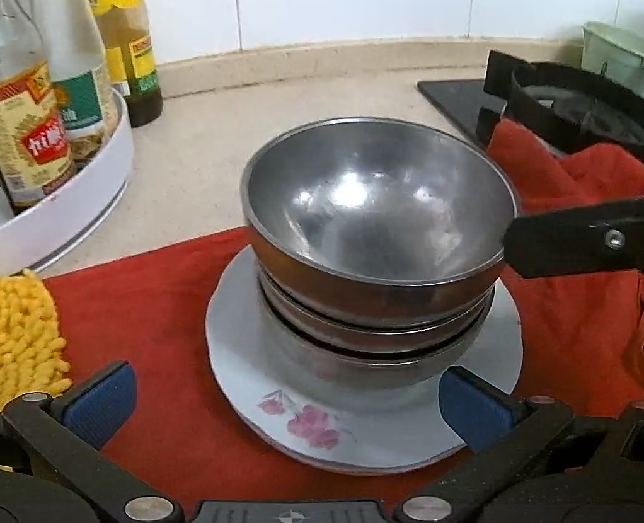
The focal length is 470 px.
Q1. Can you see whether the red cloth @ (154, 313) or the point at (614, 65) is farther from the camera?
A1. the point at (614, 65)

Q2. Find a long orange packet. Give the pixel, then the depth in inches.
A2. not in view

